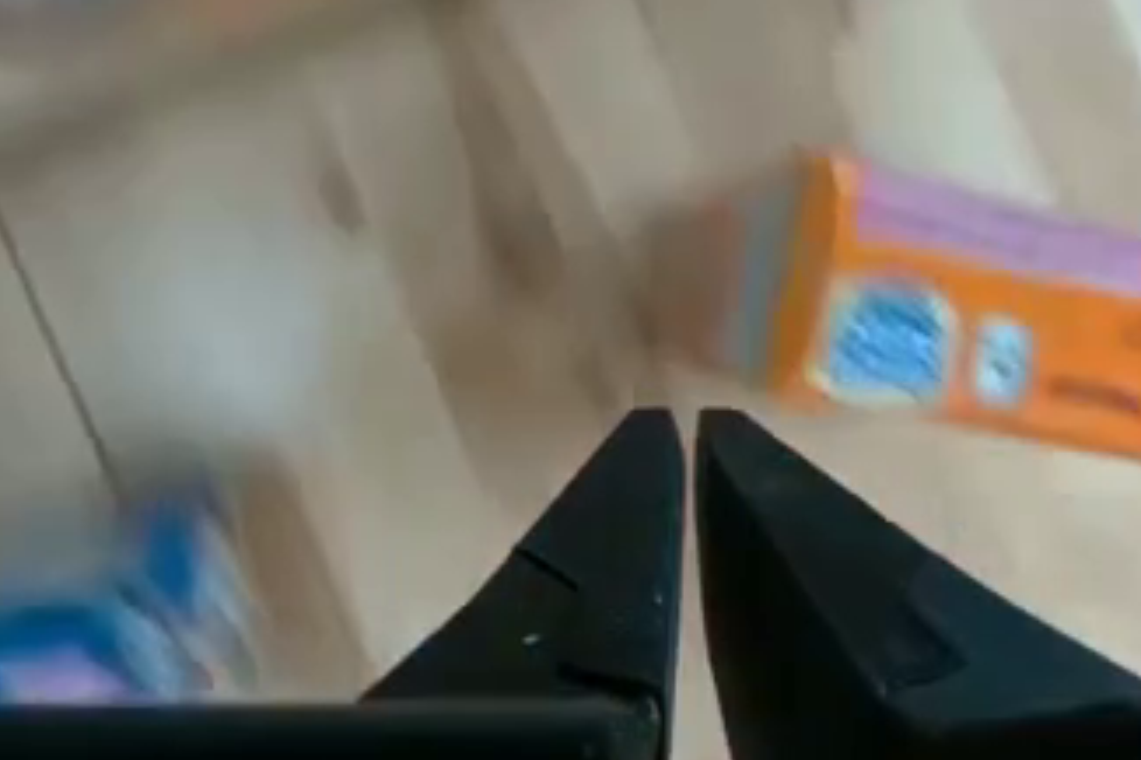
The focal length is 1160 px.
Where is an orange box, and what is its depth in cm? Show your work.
Location: (929, 299)
Edges: (920, 408), (955, 190)
Size in the image = sqrt((955 - 920)**2 + (408 - 190)**2) = 221 px
True size ~ 3.7 cm
Depth = focal length * true size / size in the image = 1160 * 3.7 / 221 = 19.4 cm
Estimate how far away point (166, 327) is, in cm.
29.7
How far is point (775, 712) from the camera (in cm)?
7.8
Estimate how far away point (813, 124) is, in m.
0.318
